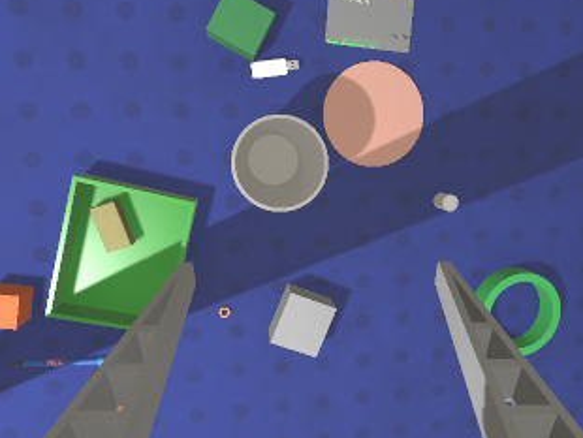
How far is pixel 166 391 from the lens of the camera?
50.6 centimetres

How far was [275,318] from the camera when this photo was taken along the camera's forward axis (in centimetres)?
49.3

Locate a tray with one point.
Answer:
(121,271)

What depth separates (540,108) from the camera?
500mm

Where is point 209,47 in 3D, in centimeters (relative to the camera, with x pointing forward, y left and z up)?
(45.8, 7.5, 16.1)

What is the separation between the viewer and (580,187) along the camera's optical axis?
0.519 m

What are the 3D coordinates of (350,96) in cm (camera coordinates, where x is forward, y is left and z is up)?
(47.4, -6.1, 12.1)

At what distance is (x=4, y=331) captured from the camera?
480mm

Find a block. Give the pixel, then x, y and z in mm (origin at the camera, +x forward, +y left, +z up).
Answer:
[239,23], at (427, 44, 172)

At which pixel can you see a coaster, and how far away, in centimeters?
[373,113], 47.9 centimeters

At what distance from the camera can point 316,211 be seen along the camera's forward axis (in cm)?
49.3

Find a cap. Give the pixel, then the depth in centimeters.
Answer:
[446,202], 48.0 centimeters

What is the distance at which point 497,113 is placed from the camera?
0.496 m

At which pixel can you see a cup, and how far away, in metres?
[279,162], 0.477 metres

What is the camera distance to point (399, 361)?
528mm

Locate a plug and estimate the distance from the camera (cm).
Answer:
(273, 68), 45.7 cm
